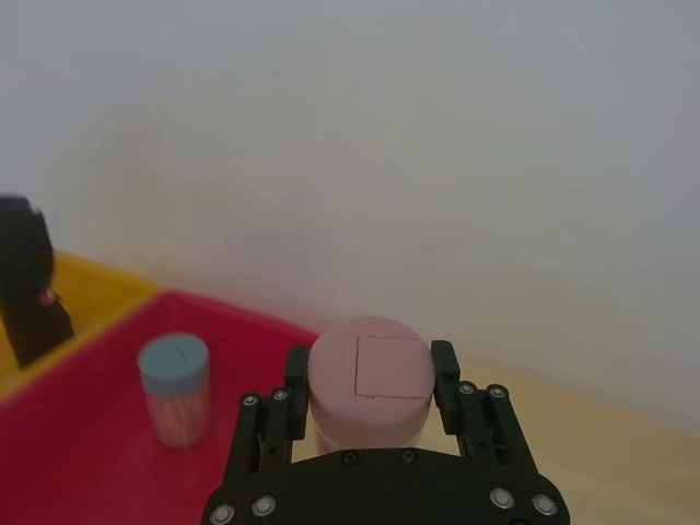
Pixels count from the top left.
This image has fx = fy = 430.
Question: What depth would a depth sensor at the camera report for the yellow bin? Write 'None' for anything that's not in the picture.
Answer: Approximately 44.7 centimeters

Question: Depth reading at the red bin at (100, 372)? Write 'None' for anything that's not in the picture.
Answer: Approximately 35.9 centimeters

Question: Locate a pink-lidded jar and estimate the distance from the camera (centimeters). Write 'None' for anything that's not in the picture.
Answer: (368, 386), 15.3 centimeters

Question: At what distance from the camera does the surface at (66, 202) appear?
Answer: Approximately 51.7 centimeters

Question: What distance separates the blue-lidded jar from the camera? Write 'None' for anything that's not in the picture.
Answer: Approximately 31.4 centimeters

